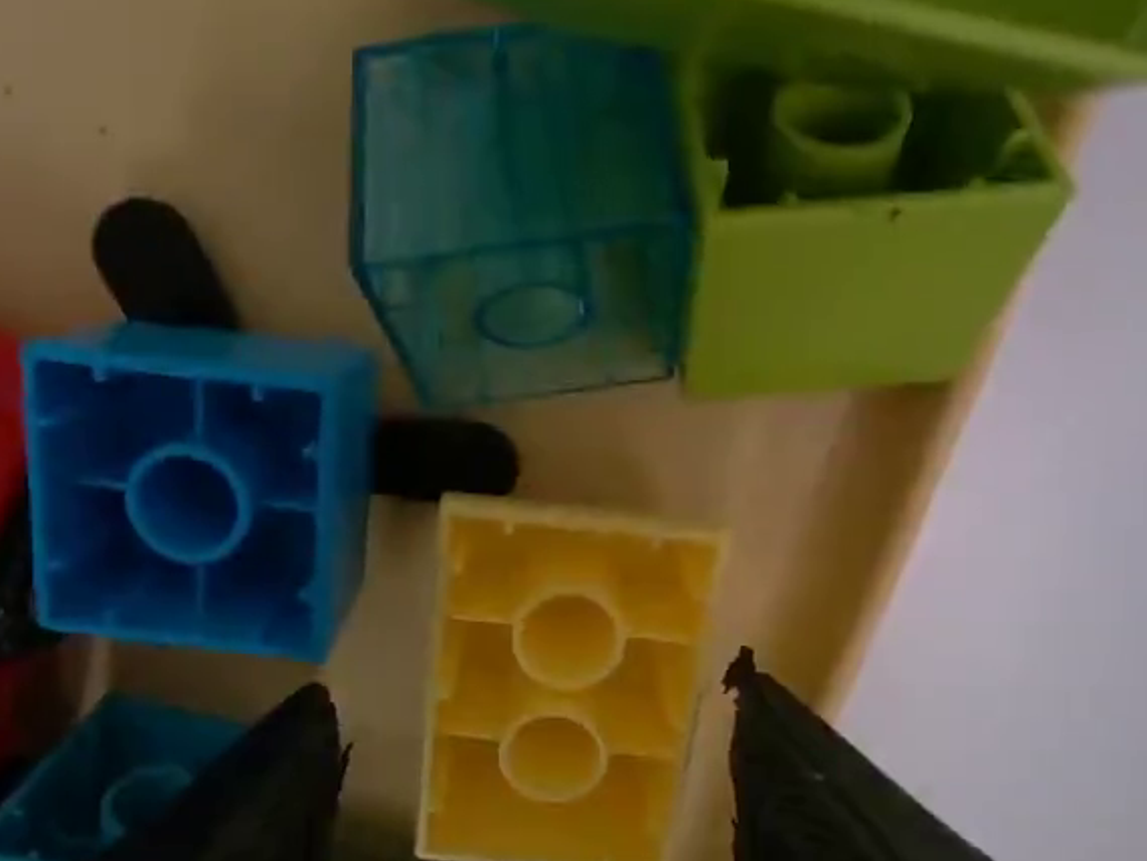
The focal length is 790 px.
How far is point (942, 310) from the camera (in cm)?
7.9
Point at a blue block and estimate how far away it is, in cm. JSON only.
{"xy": [347, 507], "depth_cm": 9.0}
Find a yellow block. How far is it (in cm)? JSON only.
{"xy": [566, 693], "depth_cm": 9.4}
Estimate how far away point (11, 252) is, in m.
0.103
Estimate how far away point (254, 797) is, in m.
0.067
